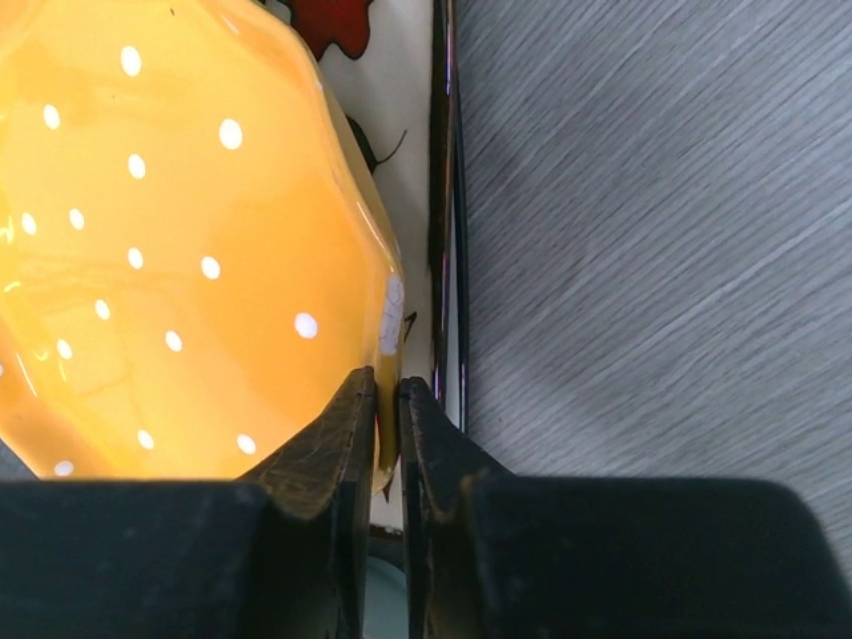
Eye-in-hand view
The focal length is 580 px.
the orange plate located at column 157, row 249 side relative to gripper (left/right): Left.
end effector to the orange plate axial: 40 millimetres.
